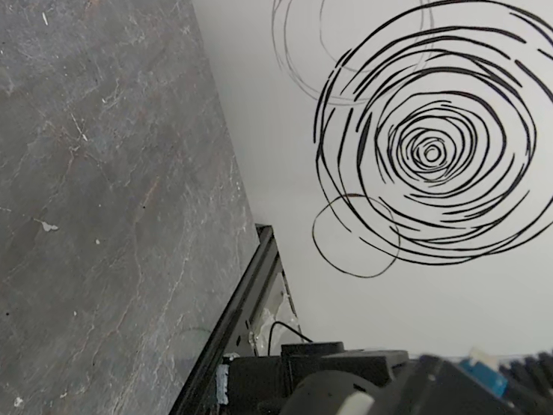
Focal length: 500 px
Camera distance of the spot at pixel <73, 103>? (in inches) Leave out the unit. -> 14.2
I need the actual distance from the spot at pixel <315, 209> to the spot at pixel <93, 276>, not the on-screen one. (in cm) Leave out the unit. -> 46.1
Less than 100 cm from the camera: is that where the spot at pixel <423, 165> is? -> yes
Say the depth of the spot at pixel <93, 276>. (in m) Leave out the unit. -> 0.352
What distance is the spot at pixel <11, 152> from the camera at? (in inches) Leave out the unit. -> 11.4
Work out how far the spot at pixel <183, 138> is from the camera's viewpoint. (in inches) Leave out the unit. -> 21.6
